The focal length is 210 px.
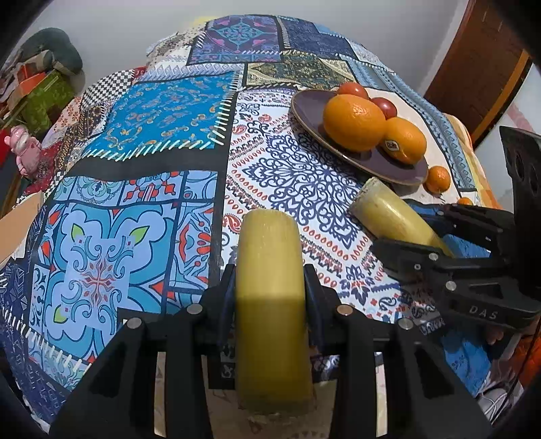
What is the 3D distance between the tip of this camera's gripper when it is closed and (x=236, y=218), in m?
0.044

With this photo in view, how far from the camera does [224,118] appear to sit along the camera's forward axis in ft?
0.675

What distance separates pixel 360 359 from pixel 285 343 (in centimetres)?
3.8

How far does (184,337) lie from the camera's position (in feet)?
0.198

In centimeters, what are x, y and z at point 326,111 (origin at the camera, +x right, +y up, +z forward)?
(5.4, 10.4, 18.1)

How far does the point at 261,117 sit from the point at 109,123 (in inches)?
11.67

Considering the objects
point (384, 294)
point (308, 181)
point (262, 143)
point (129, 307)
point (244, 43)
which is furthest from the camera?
point (244, 43)

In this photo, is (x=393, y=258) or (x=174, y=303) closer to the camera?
(x=174, y=303)

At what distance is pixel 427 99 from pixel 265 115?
2355 millimetres

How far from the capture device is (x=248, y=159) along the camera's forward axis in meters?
0.182

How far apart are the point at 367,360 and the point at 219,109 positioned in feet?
0.838

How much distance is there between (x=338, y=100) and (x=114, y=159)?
9.30 inches

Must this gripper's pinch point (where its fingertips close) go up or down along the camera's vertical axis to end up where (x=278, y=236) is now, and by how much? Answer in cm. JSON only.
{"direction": "up", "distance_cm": 2.5}

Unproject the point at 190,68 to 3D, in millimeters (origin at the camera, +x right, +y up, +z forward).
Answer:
(-165, 303, 316)

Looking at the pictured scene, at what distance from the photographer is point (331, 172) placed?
0.604ft

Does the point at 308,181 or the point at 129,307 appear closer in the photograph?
the point at 129,307

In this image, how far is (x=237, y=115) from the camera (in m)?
0.210

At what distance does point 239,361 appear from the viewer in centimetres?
7.9

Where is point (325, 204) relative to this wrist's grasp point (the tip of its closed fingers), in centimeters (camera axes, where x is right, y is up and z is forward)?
(4.3, 4.5, 3.2)

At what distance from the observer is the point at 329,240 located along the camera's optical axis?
14.3cm

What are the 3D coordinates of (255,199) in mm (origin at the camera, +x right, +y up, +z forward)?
(-12, 14, 157)

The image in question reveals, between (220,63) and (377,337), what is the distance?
18.57 inches

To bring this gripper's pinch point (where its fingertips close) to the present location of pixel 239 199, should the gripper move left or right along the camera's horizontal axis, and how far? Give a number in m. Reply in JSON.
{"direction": "left", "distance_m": 0.024}

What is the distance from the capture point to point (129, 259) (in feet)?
0.393

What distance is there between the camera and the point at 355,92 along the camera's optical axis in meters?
0.231

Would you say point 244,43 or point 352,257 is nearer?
point 352,257

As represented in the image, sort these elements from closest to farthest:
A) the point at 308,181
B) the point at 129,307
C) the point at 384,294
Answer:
the point at 129,307 → the point at 384,294 → the point at 308,181
